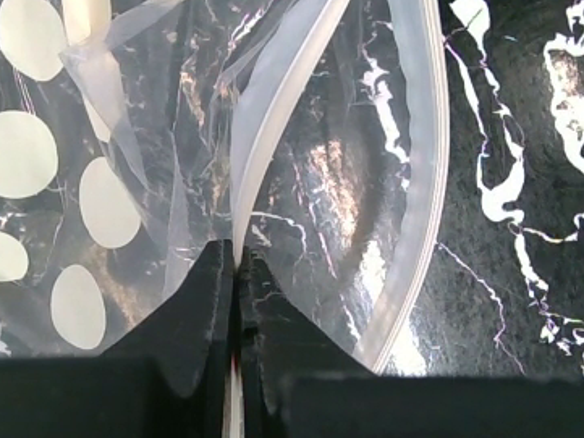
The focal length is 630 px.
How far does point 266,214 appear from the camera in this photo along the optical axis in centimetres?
26.0

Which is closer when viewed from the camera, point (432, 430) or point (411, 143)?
point (432, 430)

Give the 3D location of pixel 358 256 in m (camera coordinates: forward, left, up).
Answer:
(0.263, -0.027, -0.015)

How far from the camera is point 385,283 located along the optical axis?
26.4cm

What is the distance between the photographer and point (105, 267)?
0.259 meters

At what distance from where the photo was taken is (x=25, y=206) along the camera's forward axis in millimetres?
254

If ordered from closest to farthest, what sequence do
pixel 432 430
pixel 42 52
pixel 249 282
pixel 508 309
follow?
pixel 432 430, pixel 249 282, pixel 42 52, pixel 508 309

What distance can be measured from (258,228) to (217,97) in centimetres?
5.6

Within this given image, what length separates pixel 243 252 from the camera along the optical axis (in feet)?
0.445

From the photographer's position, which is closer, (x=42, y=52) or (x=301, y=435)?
(x=301, y=435)

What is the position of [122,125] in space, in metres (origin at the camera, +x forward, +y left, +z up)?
(0.250, 0.069, 0.038)

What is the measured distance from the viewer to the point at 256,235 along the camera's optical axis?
261 millimetres

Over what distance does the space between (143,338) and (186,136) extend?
16.8 cm

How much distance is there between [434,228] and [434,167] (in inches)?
0.98

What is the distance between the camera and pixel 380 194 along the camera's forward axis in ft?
0.857

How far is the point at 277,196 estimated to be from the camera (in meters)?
0.259

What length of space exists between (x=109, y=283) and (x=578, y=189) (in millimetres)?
196

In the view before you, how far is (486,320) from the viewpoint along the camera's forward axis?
0.269 meters

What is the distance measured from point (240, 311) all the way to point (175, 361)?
0.082 feet

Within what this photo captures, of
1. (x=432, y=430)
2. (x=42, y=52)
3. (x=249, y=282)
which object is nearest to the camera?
(x=432, y=430)

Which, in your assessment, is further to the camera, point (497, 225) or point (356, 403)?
point (497, 225)

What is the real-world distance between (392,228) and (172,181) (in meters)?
0.092

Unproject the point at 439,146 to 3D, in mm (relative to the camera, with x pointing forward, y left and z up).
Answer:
(260, -59, 30)
